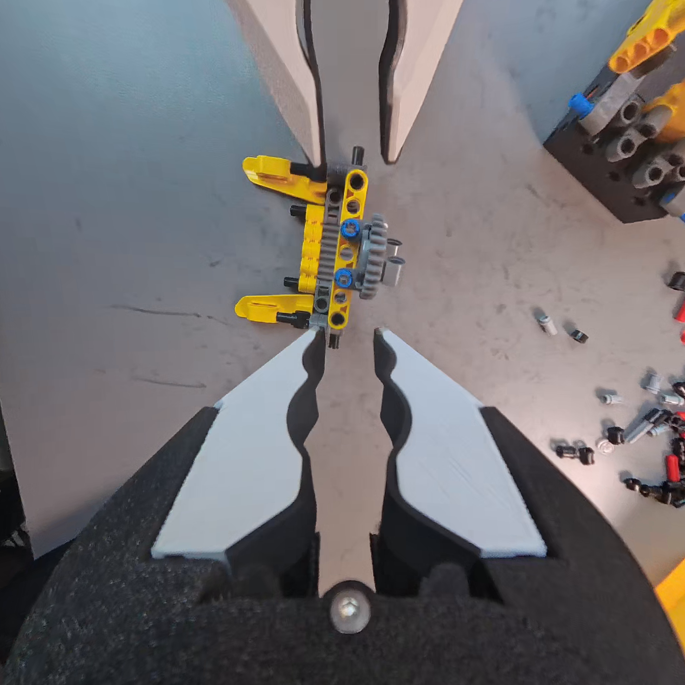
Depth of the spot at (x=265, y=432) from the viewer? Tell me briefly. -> Looks like 8.6 cm.
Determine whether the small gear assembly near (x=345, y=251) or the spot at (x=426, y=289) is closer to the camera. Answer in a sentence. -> That's the small gear assembly near (x=345, y=251).
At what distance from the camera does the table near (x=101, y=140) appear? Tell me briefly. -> Roughly 17.6 cm from the viewpoint.
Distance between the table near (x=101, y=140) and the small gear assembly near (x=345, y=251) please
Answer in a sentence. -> My estimate is 12.2 cm.
